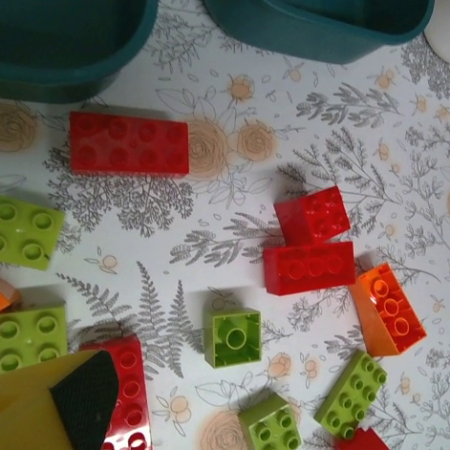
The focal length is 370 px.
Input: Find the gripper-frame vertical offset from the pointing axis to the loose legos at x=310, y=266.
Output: 6.2 cm down
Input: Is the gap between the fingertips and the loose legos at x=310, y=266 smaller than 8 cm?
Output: No
